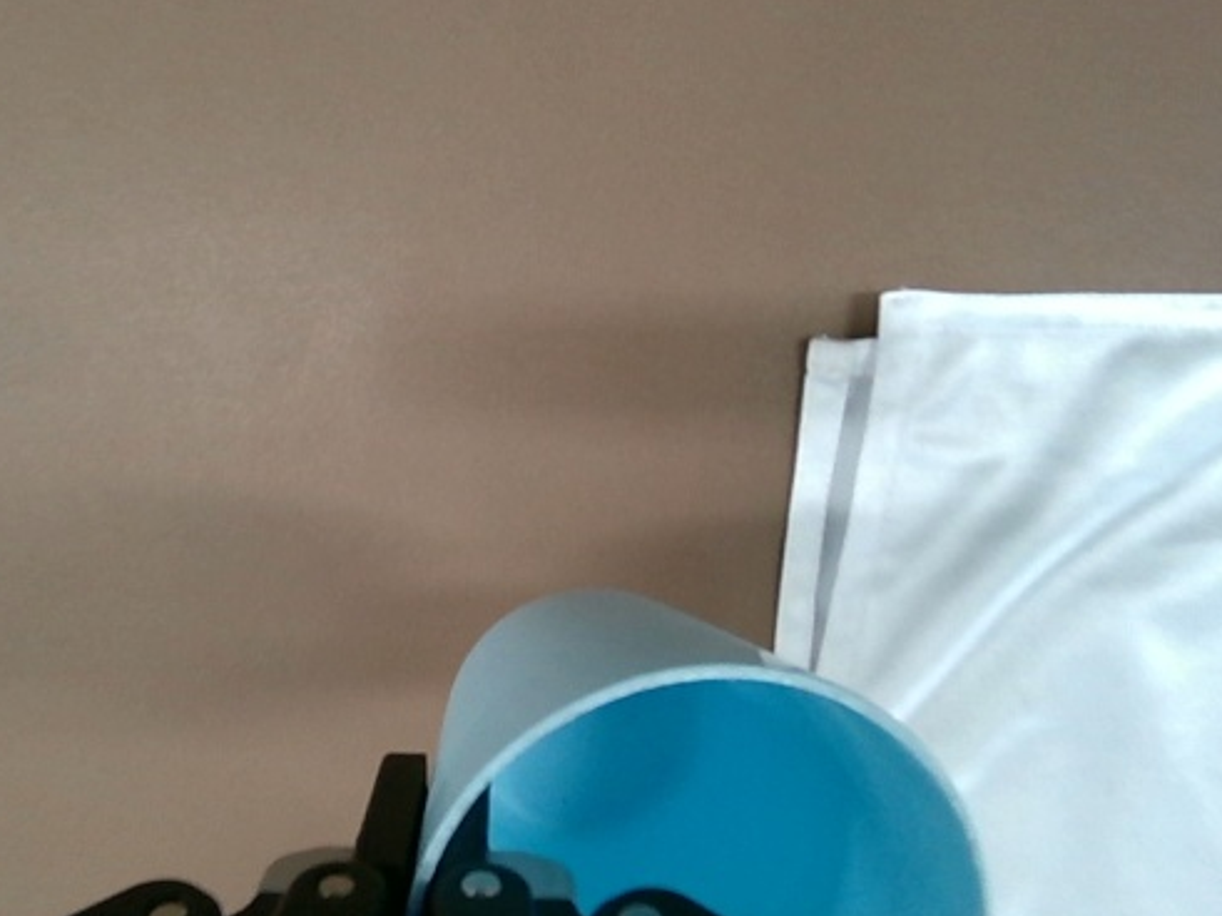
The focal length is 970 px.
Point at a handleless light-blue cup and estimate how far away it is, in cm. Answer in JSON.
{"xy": [643, 750], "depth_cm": 21.0}
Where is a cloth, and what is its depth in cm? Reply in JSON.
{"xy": [1036, 548], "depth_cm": 28.6}
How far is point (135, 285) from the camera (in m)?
0.283
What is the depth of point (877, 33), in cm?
27.1
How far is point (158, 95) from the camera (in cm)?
27.6
